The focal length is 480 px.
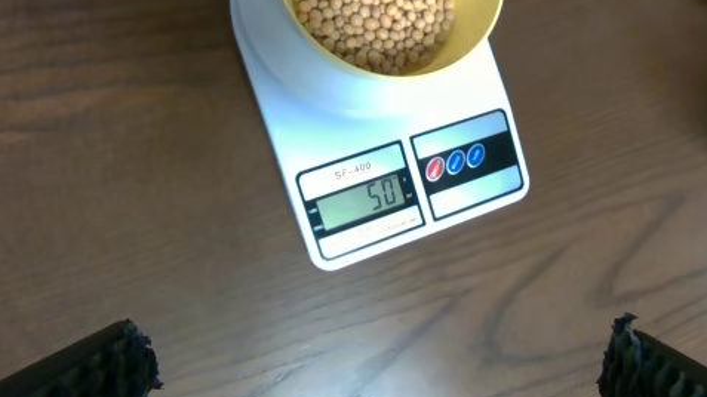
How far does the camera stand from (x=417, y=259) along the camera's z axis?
0.31 meters

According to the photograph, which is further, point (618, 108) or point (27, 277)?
point (618, 108)

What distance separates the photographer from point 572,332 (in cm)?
32.9

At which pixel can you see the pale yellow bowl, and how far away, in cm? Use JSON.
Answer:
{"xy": [475, 9], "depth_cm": 25.9}

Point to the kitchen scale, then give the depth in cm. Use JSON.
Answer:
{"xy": [393, 142], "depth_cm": 29.1}

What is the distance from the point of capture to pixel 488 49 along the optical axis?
0.30 m

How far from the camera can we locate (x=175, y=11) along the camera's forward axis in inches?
11.62

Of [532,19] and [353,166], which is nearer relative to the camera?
[353,166]

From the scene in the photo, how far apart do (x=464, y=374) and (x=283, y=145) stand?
188 millimetres

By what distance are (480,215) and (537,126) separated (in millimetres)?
77

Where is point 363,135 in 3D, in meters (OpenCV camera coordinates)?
(0.007, -0.038, 0.287)

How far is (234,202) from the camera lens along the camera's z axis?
29.6 cm

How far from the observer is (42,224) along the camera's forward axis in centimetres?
27.8

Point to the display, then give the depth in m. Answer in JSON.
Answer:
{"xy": [366, 197], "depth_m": 0.290}

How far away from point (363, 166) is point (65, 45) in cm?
18.6

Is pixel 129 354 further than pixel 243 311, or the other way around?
pixel 243 311

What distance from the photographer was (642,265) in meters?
0.34

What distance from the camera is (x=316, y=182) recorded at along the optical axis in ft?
0.93

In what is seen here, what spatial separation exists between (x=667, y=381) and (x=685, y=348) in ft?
1.12

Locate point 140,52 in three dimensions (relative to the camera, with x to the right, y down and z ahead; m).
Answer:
(-0.126, -0.087, 0.291)
